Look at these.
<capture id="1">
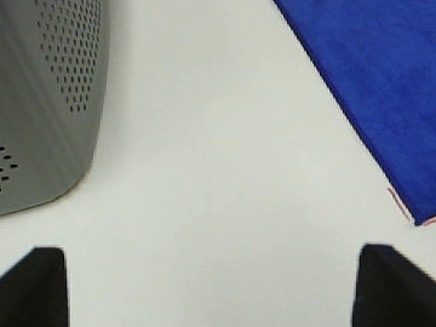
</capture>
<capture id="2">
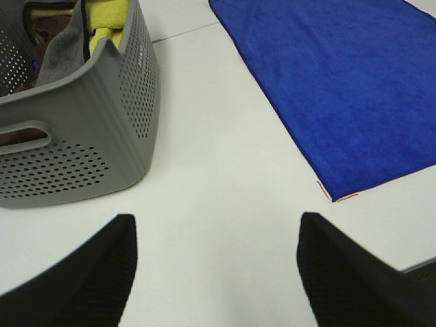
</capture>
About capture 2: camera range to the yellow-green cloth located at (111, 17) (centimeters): 47.7
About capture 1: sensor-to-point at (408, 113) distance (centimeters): 45.6
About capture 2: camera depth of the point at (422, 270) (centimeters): 34.9
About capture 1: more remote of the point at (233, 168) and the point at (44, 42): point at (233, 168)
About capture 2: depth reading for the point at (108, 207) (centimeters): 45.0
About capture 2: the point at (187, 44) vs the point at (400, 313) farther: point at (187, 44)
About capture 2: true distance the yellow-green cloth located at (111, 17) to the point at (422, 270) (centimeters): 49.1
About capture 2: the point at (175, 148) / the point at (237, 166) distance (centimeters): 10.2
